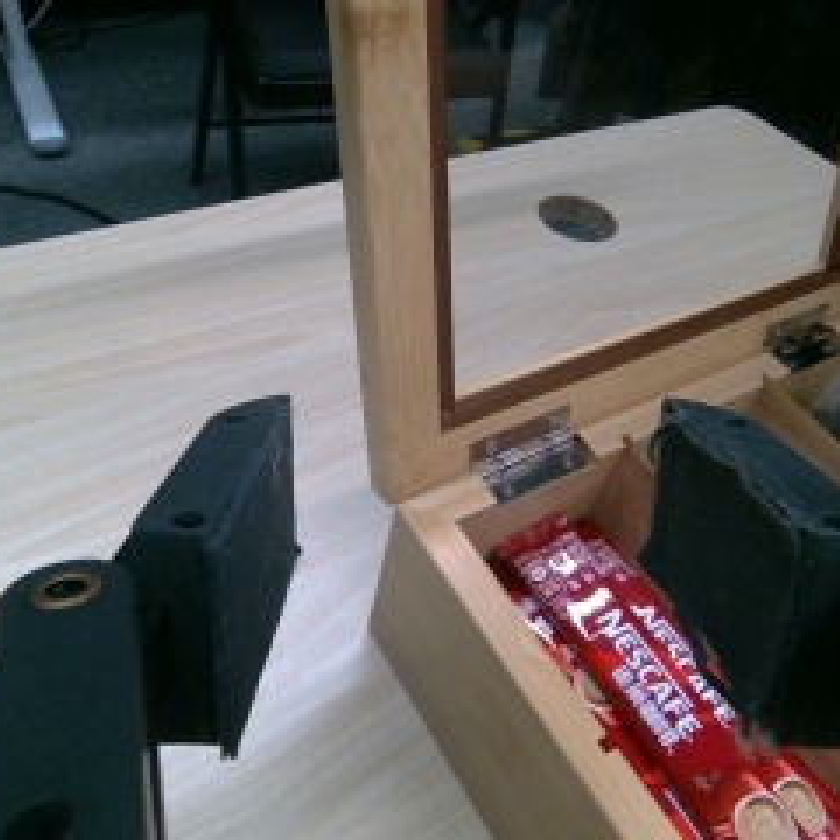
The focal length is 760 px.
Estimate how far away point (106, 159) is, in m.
1.531
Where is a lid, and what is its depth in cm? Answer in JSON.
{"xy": [586, 264], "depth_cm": 22.9}
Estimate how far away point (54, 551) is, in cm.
26.8
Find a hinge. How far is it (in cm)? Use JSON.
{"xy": [533, 453], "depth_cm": 23.4}
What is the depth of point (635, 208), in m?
0.234
